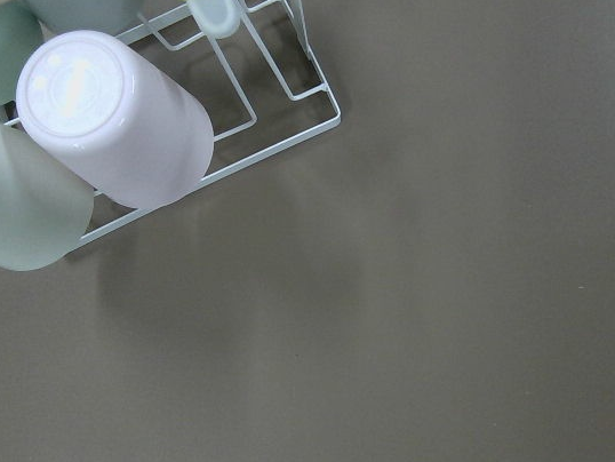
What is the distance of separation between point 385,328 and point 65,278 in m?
0.230

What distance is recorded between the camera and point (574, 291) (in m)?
0.359

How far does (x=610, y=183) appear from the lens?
36.7 centimetres

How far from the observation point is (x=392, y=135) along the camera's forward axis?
0.383 m

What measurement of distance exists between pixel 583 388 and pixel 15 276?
0.403 metres

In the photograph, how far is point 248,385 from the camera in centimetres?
36.5

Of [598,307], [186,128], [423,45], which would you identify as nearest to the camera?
[186,128]

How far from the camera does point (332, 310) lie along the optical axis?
369 mm

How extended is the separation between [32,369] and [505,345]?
12.91 inches

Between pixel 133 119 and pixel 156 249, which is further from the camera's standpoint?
pixel 156 249

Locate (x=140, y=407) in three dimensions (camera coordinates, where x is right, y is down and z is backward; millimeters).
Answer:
(-115, 121, -369)

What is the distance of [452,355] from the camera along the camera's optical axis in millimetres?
358

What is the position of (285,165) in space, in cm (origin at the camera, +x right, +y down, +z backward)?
(-1.6, -4.8, -38.6)

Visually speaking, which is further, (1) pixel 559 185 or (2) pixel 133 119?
(1) pixel 559 185

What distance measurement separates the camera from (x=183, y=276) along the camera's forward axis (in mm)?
380

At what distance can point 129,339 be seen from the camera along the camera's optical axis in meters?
0.376

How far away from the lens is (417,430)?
353mm

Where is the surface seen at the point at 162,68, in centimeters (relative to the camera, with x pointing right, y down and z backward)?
(-10.9, -12.2, -40.3)

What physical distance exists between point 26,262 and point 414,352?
0.243 m

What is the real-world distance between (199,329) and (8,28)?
21.6 centimetres

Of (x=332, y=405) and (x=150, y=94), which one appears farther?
(x=332, y=405)

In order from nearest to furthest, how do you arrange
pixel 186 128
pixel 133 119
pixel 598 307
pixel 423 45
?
pixel 133 119 < pixel 186 128 < pixel 598 307 < pixel 423 45

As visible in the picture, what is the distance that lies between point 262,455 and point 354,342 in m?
0.097
